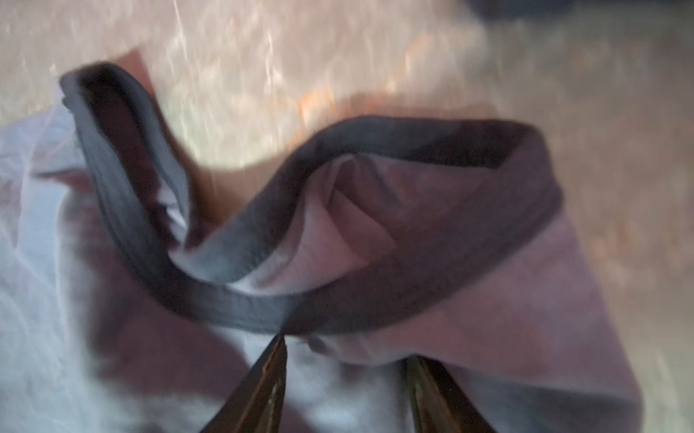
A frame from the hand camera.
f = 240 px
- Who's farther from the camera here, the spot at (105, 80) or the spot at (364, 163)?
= spot at (105, 80)
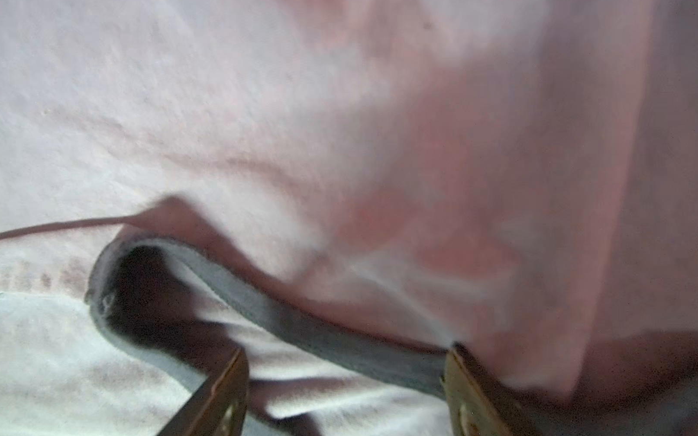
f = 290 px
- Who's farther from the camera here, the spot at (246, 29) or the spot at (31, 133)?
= spot at (31, 133)
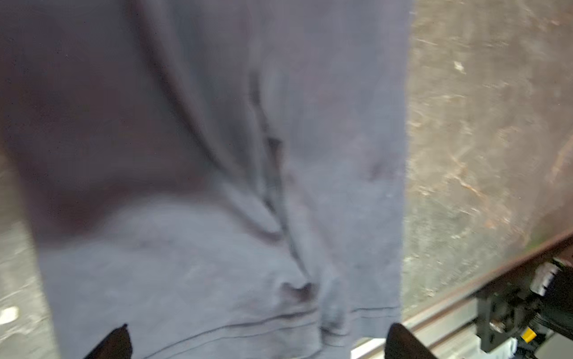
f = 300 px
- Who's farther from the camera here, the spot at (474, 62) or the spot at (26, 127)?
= spot at (474, 62)
